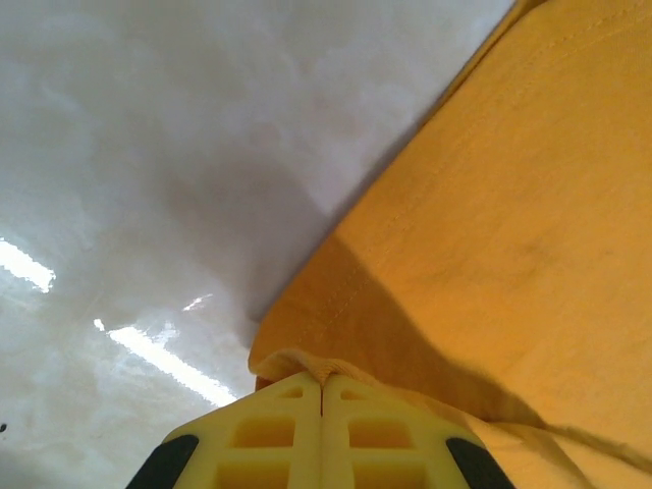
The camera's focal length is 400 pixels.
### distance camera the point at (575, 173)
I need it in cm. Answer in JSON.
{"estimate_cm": 16.2}

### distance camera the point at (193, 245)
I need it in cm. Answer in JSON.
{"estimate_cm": 12.3}

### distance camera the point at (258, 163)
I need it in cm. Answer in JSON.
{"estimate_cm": 12.3}

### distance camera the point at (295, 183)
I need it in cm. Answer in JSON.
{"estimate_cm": 12.8}

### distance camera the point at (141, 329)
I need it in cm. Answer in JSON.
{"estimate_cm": 12.4}

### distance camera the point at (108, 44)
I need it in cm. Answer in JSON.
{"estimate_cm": 10.3}

